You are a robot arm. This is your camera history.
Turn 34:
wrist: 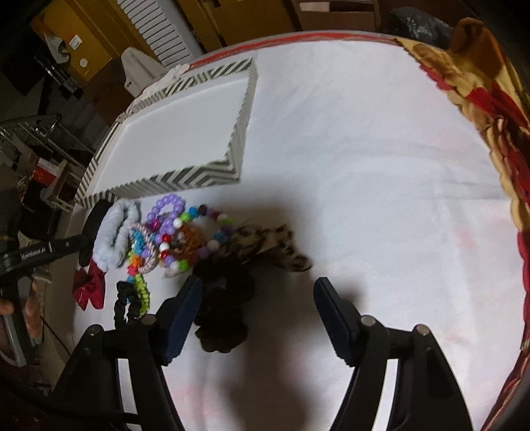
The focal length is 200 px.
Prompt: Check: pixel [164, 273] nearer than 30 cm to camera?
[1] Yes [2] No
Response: [1]

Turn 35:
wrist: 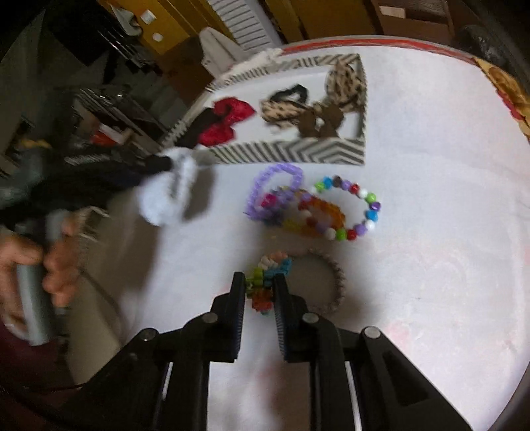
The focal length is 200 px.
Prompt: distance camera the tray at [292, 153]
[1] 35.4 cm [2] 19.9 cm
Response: [2]

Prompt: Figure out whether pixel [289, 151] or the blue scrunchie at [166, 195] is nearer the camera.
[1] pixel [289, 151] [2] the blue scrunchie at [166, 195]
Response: [2]

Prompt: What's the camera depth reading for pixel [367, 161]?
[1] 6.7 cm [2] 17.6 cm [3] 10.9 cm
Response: [2]

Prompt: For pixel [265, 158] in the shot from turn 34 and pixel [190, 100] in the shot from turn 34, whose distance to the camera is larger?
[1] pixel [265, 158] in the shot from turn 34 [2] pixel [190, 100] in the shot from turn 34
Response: [2]

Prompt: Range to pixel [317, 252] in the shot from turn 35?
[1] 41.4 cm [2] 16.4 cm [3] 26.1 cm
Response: [2]

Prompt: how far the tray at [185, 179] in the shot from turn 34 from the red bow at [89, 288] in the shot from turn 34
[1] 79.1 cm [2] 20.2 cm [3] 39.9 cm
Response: [2]

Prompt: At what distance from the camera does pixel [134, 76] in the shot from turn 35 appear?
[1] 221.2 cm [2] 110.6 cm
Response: [1]

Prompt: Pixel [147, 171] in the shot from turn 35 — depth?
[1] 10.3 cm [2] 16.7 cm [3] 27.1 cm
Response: [2]

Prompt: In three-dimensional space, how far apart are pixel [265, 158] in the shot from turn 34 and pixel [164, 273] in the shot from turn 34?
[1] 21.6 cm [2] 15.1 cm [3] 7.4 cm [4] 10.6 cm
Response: [2]

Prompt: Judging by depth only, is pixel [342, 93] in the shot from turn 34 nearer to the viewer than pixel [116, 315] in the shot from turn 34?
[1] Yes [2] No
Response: [2]

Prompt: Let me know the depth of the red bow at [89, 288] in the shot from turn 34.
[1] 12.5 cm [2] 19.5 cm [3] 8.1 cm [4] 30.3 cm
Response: [2]

